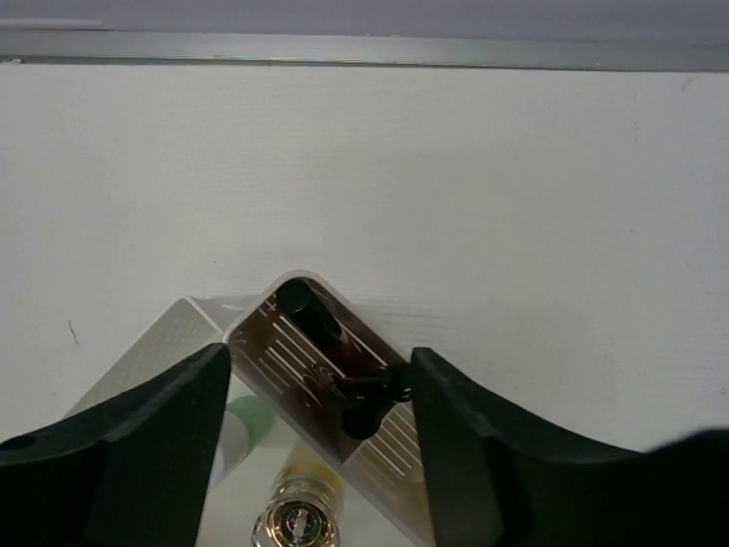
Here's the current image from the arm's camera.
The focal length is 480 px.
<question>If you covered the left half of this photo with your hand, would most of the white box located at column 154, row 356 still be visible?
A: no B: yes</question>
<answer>A</answer>
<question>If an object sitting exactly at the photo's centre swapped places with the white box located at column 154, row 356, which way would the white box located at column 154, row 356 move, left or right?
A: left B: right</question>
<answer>B</answer>
